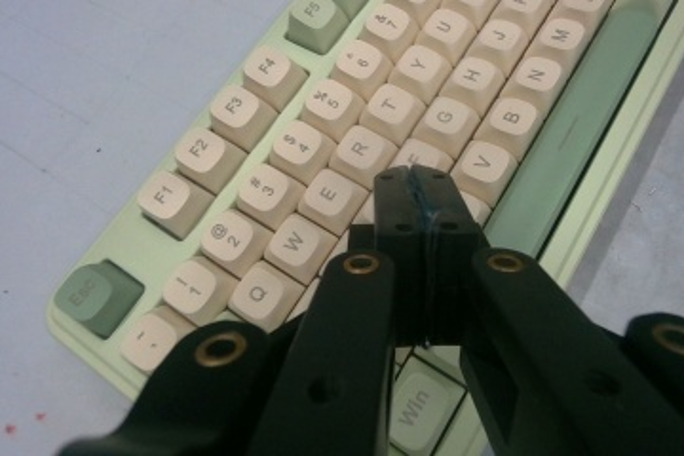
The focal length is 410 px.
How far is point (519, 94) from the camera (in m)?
0.139
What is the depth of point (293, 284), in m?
0.126
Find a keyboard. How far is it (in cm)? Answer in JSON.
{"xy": [494, 90], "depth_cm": 14.2}
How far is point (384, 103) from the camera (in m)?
0.141
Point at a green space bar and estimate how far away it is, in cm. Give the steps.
Location: (519, 223)
Endpoints: (554, 112), (601, 137)
Size in the image = sqrt((601 - 554)**2 + (137 - 112)**2) = 53 px
True size ~ 1.7 cm
Distance = focal length * true size / size in the image = 410 * 1.7 / 53 = 13.2 cm
